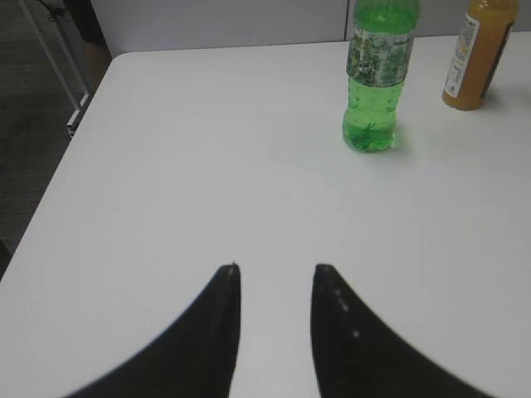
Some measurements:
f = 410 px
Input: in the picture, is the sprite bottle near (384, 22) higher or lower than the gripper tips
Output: higher
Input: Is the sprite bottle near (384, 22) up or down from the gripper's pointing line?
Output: up
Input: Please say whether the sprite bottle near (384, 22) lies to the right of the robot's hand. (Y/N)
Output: Y
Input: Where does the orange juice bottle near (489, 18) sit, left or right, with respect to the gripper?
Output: right
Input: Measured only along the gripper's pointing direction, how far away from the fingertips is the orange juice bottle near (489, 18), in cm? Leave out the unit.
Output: 36.5
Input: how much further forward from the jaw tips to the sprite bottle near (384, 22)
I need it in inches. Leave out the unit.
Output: 11.4
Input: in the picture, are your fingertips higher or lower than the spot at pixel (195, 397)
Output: higher
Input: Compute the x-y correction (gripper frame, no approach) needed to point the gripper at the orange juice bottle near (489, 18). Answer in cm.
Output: right 22.8, then up 8.8
